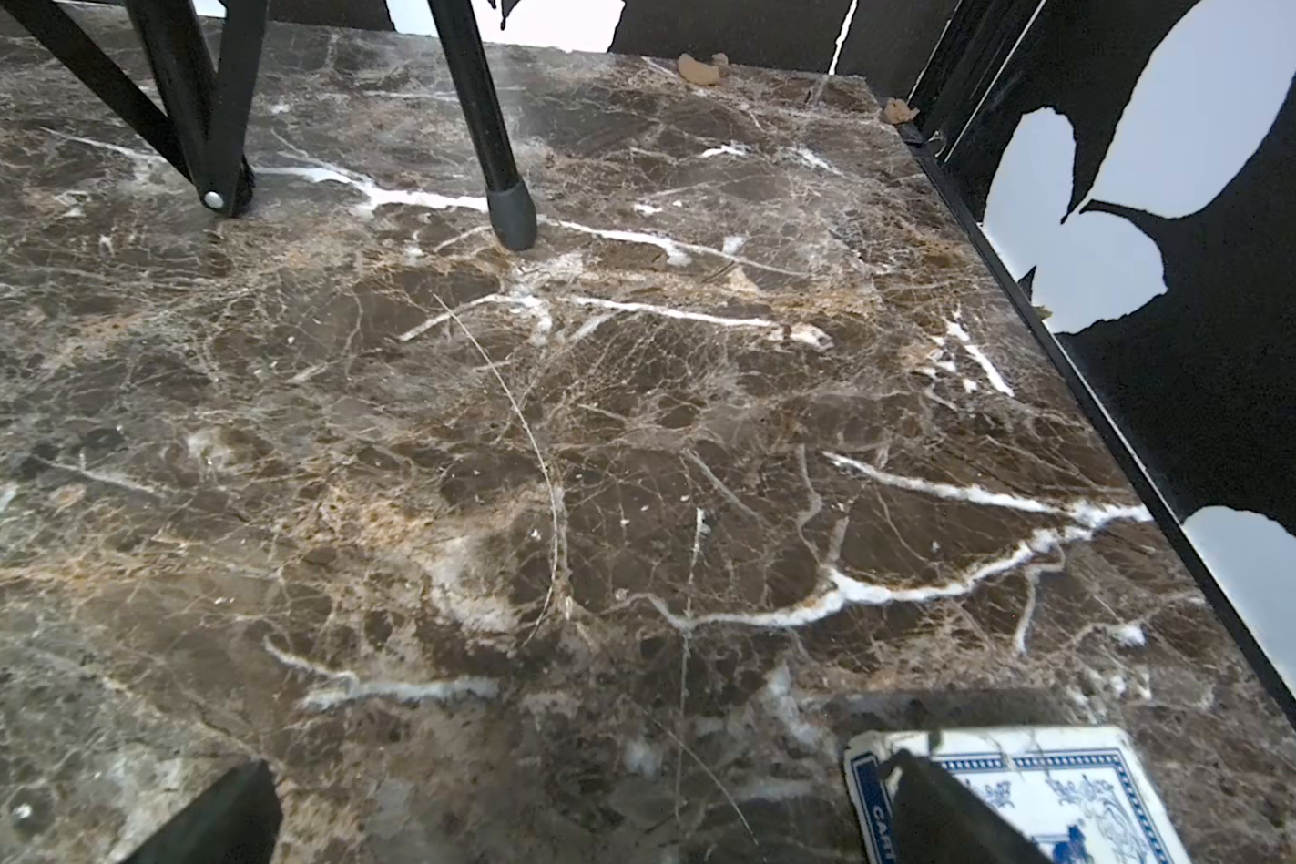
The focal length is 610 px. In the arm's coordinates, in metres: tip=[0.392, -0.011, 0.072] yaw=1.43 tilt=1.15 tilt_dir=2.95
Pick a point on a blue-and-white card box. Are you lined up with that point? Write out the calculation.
Blue-and-white card box: at (1051, 817)
Where the gripper would land if lowered straight down: (542, 853)
Error right in the picture ≈ 0.116 m
Error up in the picture ≈ 0.007 m
Picture right, in the arm's axes = (cos(yaw), sin(yaw)) = (cos(1.43), sin(1.43)) = (0.140, 0.990)
Picture up, in the arm's axes = (-sin(yaw), cos(yaw)) = (-0.990, 0.140)
Move = error right × picture right + error up × picture up = 0.116 × (0.140, 0.990) + 0.007 × (-0.990, 0.140) = (0.009, 0.116) m
New position = tip + move = (0.392, -0.011) + (0.009, 0.116) = (0.401, 0.105) m
Length of the move = √(0.009² + 0.116²) = 0.116 m
Lined up (within 0.02 m)? 0.116 ≥ 0.02, so no
